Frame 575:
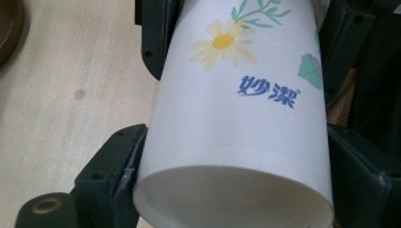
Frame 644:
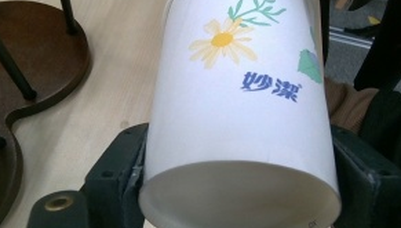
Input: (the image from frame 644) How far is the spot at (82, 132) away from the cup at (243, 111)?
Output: 16.6 cm
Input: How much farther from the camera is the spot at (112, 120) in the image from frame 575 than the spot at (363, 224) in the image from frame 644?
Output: 10.2 cm
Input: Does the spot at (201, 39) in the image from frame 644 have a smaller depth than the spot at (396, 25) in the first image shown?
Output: Yes
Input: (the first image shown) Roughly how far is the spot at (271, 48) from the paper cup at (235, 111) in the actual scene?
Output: 2.1 cm
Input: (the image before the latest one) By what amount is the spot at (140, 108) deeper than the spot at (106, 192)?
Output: 11.2 cm
